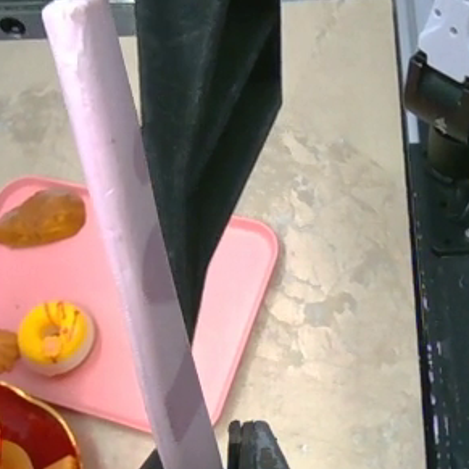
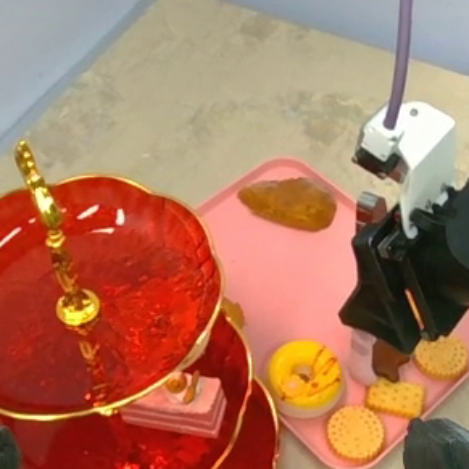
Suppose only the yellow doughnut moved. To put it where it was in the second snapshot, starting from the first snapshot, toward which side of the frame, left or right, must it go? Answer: Right.
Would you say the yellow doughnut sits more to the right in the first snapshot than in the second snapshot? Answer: No.
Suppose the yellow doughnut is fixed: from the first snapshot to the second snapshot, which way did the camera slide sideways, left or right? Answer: Left.
